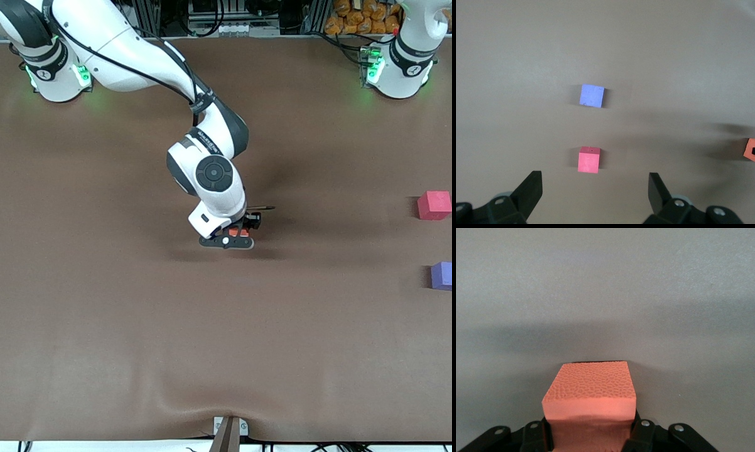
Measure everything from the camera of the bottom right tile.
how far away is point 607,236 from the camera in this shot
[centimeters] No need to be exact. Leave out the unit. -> 15
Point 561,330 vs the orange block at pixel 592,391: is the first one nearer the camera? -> No.
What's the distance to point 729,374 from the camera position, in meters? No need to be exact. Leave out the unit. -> 0.16
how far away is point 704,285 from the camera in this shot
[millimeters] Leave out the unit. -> 149
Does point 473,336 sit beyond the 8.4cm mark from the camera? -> Yes.
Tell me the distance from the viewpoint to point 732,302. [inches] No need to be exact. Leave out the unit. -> 6
